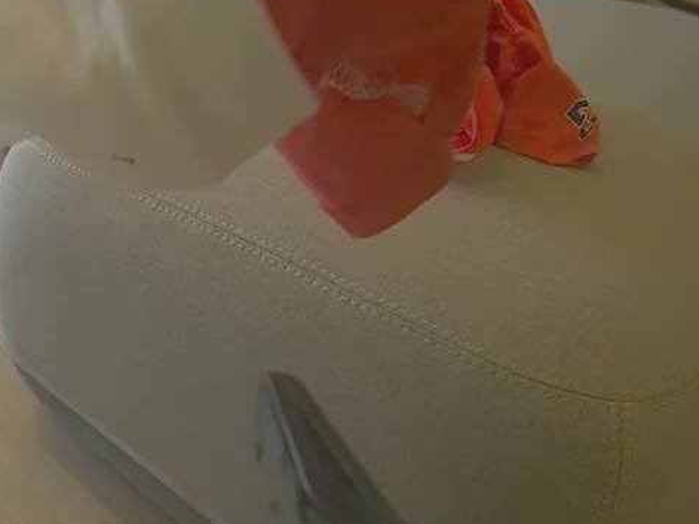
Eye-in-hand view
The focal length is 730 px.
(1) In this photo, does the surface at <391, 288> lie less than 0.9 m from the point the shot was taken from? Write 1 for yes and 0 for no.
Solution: 1
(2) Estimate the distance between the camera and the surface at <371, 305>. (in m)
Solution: approx. 0.439 m
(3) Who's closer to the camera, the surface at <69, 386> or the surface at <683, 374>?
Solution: the surface at <683, 374>
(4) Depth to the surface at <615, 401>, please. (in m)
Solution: approx. 0.415 m
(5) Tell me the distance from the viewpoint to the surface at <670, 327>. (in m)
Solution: approx. 0.457 m
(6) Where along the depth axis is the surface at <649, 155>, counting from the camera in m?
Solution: approx. 0.615 m
